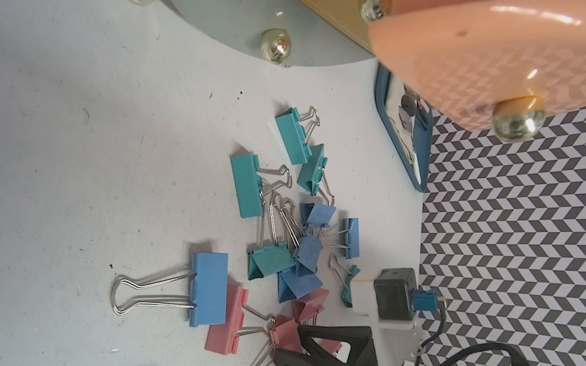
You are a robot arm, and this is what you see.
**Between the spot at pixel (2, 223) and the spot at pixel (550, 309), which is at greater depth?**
spot at pixel (550, 309)

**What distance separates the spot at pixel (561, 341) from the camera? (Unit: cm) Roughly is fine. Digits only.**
66

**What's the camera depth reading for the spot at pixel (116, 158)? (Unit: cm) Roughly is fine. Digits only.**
20

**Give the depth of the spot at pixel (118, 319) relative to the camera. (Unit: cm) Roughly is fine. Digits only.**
19

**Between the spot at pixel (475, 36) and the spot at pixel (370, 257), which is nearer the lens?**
spot at pixel (475, 36)

